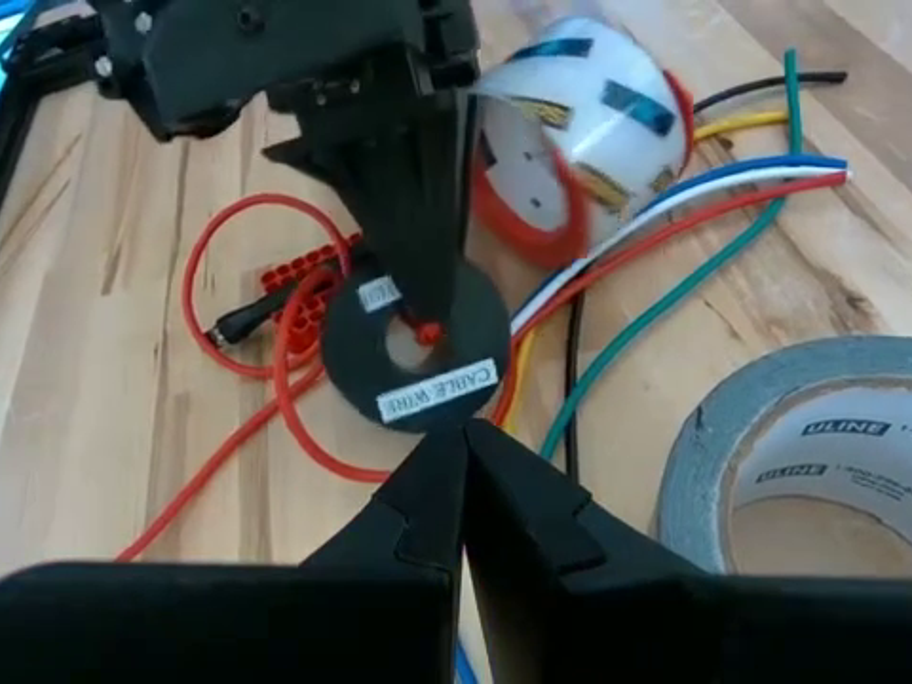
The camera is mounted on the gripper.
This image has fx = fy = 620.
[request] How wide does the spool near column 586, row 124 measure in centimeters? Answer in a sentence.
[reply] The span of the spool near column 586, row 124 from edge to edge is 9.2 centimeters.
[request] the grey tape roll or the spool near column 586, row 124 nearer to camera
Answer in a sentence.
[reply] Depth-wise, of the grey tape roll and the spool near column 586, row 124, the nearer is the grey tape roll.
